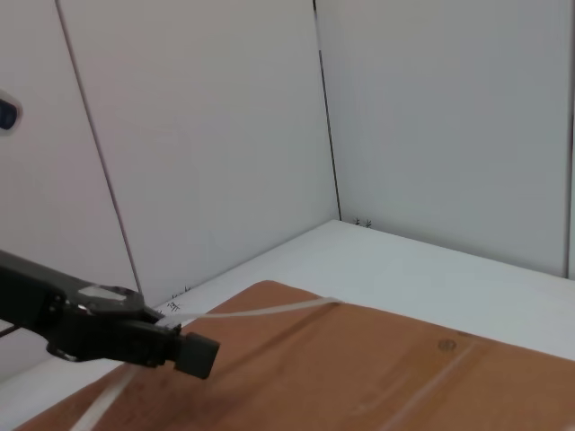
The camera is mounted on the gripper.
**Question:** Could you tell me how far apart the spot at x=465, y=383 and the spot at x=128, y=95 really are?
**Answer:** 55.4 centimeters

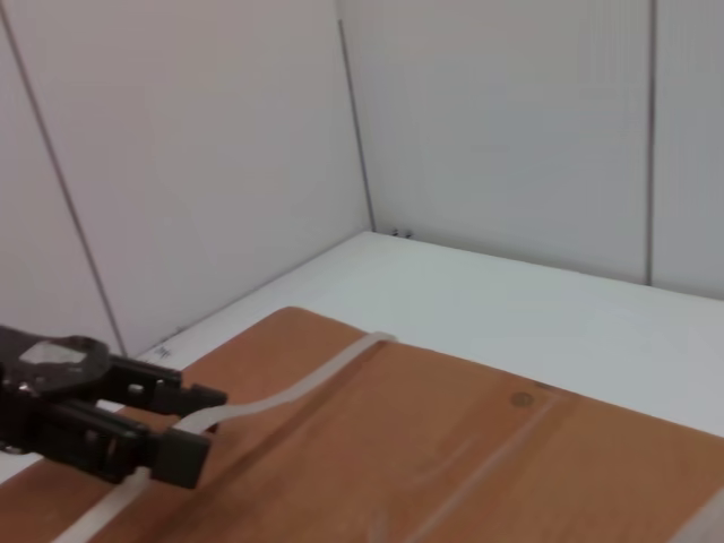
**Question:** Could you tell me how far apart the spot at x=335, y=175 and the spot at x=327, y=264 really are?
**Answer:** 13.1 centimeters

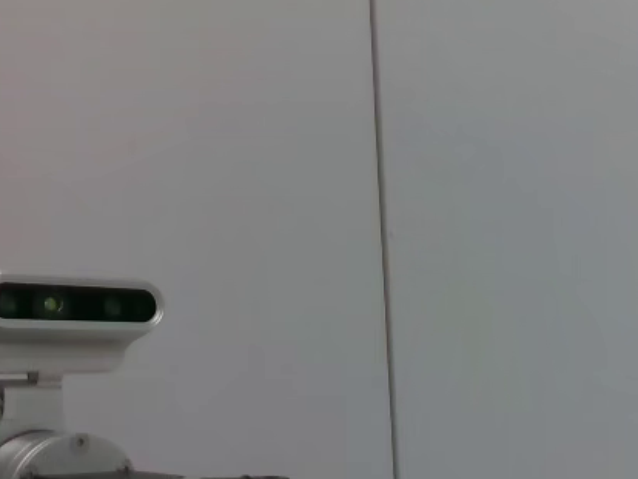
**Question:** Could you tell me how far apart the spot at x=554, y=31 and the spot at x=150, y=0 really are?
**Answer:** 39.3 centimeters

